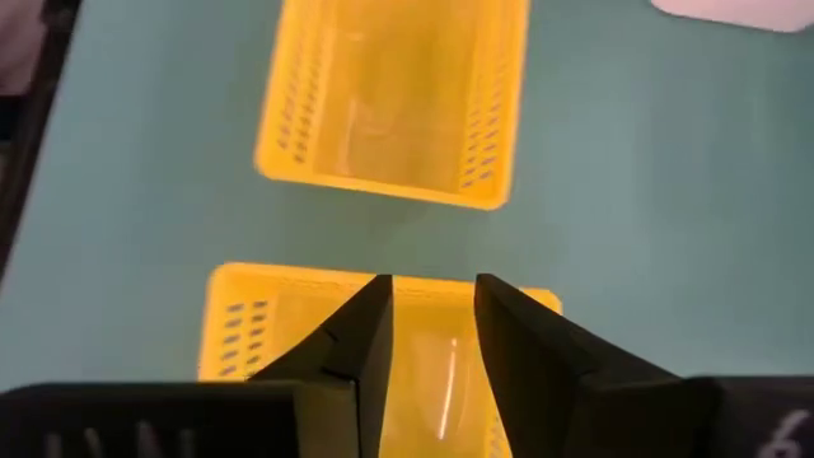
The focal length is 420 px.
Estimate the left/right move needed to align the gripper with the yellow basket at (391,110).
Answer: Left 2 centimetres
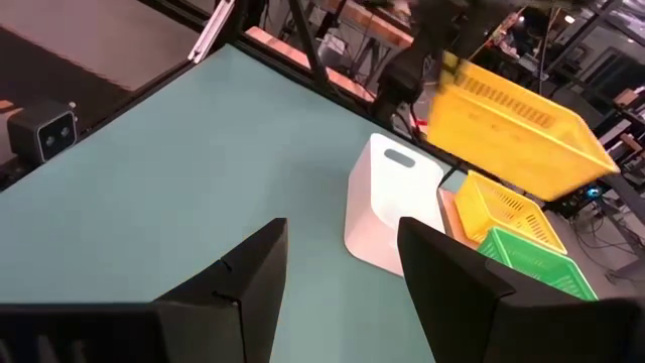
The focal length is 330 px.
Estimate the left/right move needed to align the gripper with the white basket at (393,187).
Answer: Right 9 centimetres
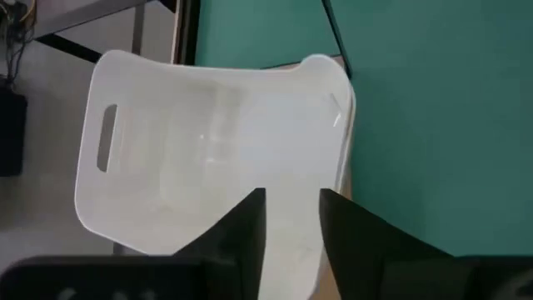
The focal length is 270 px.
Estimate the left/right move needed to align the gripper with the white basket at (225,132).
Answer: Left 6 centimetres
